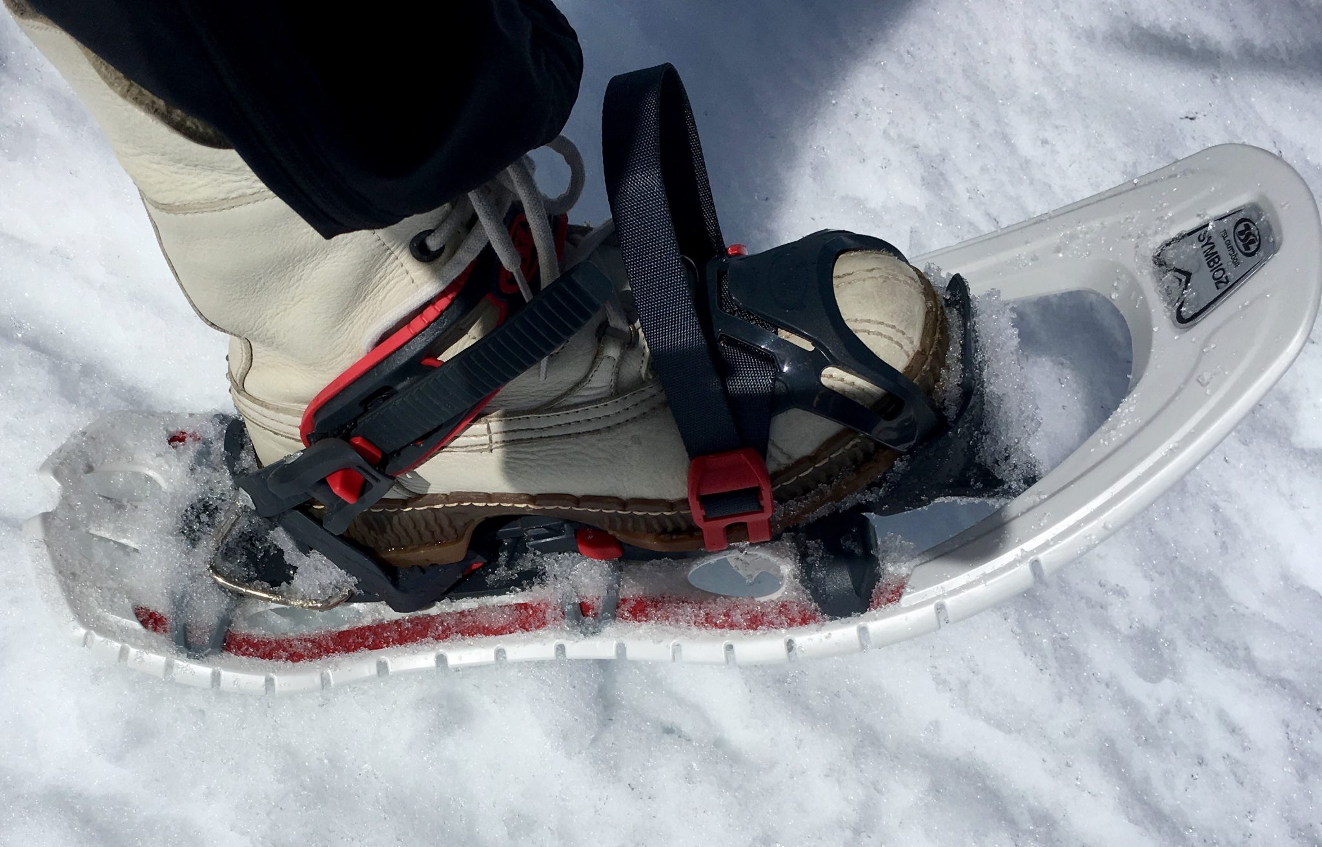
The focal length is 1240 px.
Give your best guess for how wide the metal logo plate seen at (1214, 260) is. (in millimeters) Maybe 36 mm.
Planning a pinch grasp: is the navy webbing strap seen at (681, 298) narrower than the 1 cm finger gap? nope
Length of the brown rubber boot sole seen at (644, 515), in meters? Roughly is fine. About 0.28 m.
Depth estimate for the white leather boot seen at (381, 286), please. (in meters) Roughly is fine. Roughly 0.49 m.
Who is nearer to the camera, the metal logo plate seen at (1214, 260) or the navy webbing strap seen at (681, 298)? It's the navy webbing strap.
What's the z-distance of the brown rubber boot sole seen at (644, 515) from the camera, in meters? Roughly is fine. Depth: 0.58 m.
